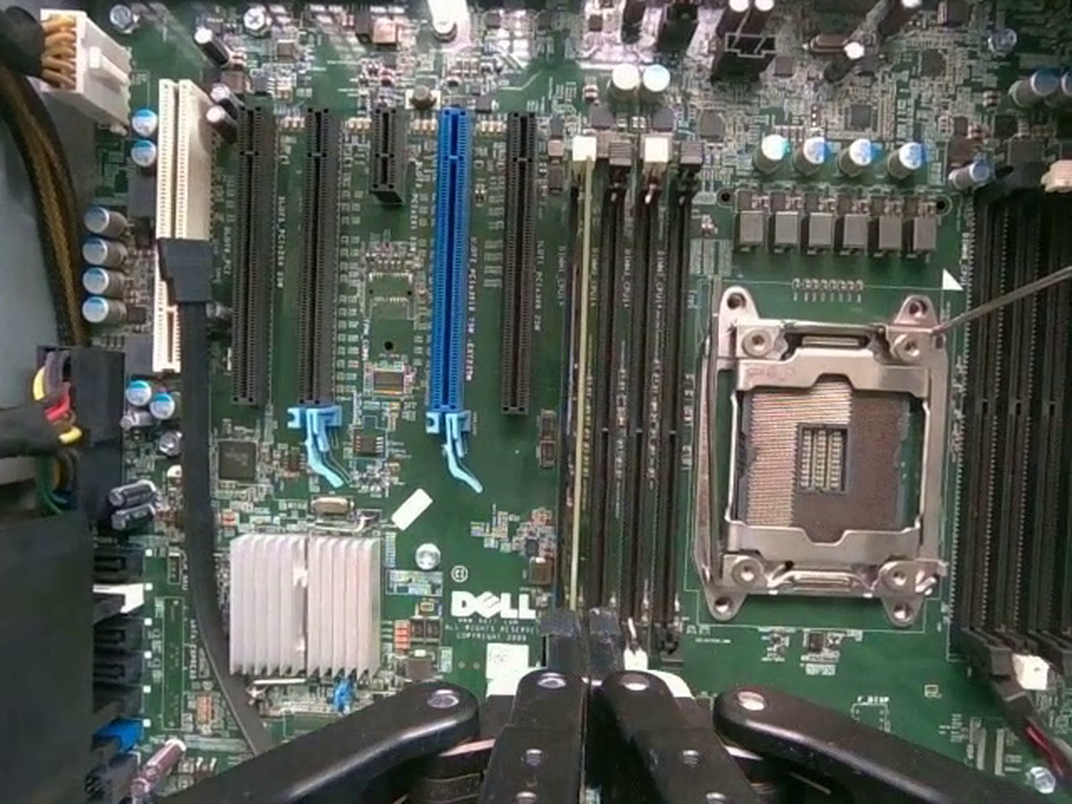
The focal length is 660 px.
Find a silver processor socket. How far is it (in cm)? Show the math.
Location: (821, 446)
Opposite edges: (819, 594), (826, 323)
Apparent size = sqrt((826 - 819)**2 + (594 - 323)**2) = 271 px
Physical size ~ 8.3 cm
Distance from the camera = focal length * physical size / apparent size = 660 * 8.3 / 271 = 20.2 cm
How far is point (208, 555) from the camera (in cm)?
20.3
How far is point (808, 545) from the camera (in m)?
0.20
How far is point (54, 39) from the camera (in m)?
0.18
